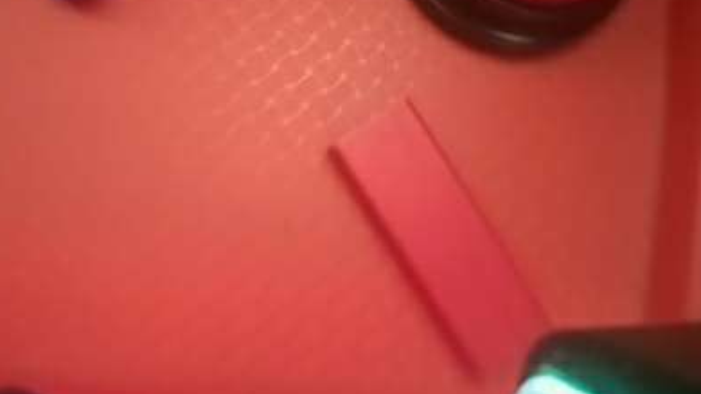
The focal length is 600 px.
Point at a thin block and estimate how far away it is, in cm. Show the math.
Position in the image: (441, 236)
Opposite edges: (412, 278), (489, 228)
Span in pixels = sqrt((489 - 412)**2 + (278 - 228)**2) = 92 px
Physical span ~ 3.0 cm
Depth = focal length * physical span / span in pixels = 600 * 3.0 / 92 = 19.6 cm
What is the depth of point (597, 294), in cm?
20.2
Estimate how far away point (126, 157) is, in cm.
19.7
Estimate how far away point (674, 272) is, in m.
0.197
